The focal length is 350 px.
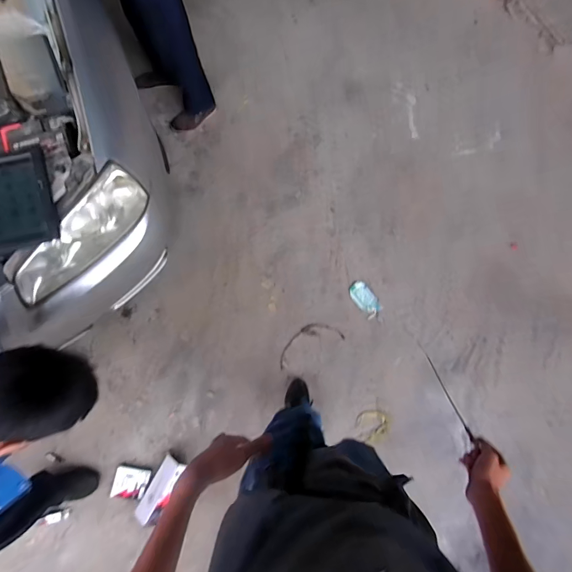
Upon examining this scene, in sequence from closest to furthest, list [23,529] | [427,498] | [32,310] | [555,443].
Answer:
[32,310]
[23,529]
[427,498]
[555,443]

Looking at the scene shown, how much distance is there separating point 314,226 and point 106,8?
1.23 m

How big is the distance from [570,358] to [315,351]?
47.27 inches

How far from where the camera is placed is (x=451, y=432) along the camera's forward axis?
1.45 m

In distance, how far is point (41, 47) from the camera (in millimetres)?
1010

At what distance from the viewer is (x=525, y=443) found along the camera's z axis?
59.27 inches

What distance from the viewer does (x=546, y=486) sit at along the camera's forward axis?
145.0 cm

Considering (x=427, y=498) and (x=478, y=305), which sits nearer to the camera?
(x=427, y=498)

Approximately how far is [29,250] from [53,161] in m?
0.25

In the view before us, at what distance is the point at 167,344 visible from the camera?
1514 mm

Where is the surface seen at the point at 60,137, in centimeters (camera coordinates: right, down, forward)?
(-64.1, -42.3, 99.6)

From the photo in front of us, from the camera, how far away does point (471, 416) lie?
150.1cm

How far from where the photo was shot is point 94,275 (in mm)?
1108

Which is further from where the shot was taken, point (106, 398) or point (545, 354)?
point (545, 354)

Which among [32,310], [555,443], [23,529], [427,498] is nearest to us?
[32,310]

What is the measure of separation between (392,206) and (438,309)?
0.53 meters

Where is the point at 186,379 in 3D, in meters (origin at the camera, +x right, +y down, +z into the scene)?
(-0.420, 0.392, 1.476)

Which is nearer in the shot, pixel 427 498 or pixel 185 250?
pixel 427 498

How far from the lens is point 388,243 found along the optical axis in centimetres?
164.1

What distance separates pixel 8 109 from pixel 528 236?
2.32 m

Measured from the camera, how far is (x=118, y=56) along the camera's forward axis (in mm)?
1182

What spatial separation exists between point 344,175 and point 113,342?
129.0cm

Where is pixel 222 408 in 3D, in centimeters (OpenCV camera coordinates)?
(-26.3, 50.4, 144.3)
